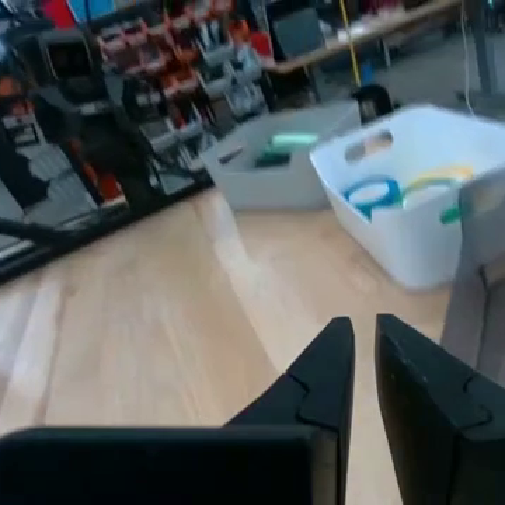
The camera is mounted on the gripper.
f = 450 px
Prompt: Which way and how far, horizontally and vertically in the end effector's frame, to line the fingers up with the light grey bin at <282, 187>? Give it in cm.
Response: left 5.2 cm; down 6.0 cm

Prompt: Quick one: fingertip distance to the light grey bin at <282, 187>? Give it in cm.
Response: 44.8 cm

